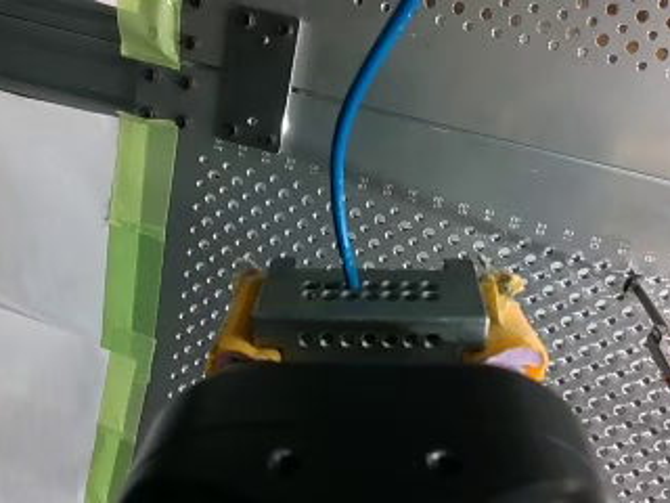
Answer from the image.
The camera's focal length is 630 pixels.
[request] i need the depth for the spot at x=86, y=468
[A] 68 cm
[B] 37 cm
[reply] A
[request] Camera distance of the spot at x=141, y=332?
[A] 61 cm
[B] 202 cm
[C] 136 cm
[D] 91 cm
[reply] A
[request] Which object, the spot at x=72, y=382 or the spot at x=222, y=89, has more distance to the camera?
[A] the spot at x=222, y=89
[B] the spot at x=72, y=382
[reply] B
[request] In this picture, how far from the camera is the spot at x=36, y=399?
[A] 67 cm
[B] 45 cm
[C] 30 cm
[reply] A
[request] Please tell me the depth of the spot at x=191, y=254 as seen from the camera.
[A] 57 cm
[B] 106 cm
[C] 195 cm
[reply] A
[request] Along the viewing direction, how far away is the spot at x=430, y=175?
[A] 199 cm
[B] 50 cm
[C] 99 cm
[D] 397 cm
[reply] B
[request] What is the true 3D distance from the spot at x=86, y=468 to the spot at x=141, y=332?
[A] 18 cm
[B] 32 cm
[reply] A
